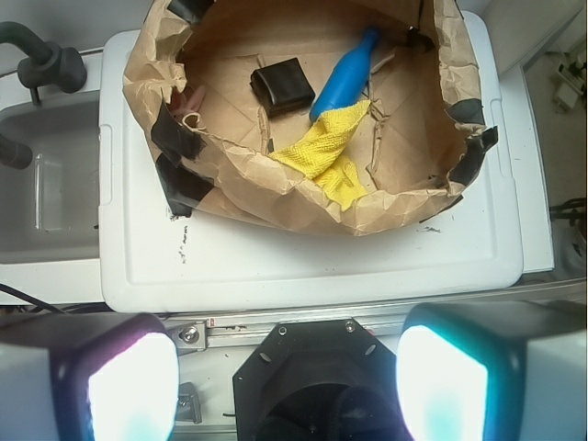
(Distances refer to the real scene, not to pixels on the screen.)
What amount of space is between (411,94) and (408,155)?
0.064 m

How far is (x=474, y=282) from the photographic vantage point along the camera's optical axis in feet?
0.973

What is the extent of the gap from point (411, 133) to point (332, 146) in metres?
0.099

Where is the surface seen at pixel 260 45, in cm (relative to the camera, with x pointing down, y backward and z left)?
(-18.6, -30.7, 2.0)

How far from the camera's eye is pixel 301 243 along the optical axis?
11.74 inches

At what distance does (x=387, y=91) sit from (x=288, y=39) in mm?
114

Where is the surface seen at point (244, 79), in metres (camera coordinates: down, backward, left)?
(-0.148, -0.304, 0.035)

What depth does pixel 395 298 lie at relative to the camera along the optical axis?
0.296 m

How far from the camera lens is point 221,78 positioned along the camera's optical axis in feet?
0.995

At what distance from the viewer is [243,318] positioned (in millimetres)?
300

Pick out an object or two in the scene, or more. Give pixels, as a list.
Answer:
- white lid (303, 253)
- metal rail (248, 328)
- paper basket (240, 184)

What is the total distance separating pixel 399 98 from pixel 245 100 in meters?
0.154

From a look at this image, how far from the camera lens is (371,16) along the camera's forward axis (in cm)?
28.6

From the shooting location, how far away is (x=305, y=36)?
0.305 metres

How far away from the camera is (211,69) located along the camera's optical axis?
11.97 inches
